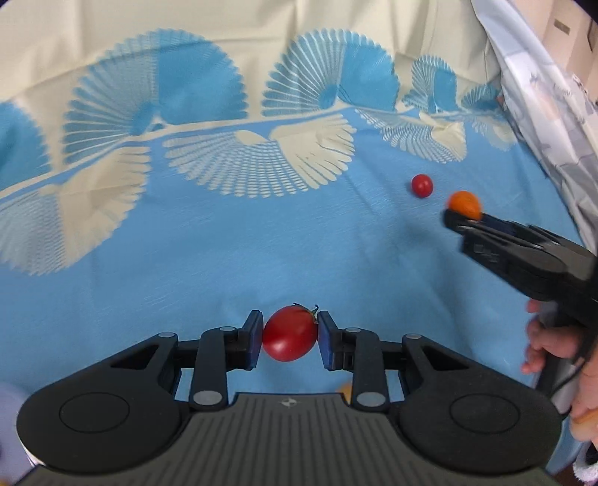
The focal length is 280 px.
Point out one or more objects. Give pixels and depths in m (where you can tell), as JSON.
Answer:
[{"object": "blue-and-cream patterned cloth", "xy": [262, 243], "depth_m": 0.262}, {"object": "stemmed plum tomato", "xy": [290, 334], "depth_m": 0.136}, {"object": "pale crumpled sheet", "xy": [542, 105]}]

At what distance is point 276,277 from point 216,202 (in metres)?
0.109

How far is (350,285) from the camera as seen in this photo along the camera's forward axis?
246 millimetres

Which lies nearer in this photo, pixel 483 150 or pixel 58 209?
pixel 58 209

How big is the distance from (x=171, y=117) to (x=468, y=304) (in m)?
0.423

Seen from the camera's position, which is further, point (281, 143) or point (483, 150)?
point (483, 150)

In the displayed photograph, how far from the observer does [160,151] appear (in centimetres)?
31.1

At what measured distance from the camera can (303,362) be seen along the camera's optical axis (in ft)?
0.667

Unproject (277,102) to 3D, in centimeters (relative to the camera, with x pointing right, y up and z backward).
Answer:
(-2.1, 21.5, -36.6)

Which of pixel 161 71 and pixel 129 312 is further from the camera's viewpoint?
pixel 161 71

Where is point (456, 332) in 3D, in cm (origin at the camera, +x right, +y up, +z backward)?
(15.8, -7.9, -22.5)

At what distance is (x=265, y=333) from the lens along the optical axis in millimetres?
141

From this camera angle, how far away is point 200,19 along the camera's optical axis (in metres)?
0.255

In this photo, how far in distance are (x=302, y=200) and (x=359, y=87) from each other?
0.266 metres

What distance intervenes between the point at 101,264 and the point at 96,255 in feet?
0.046

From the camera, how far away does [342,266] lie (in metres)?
0.257

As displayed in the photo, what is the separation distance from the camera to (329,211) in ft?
0.963

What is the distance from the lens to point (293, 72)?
35.3cm
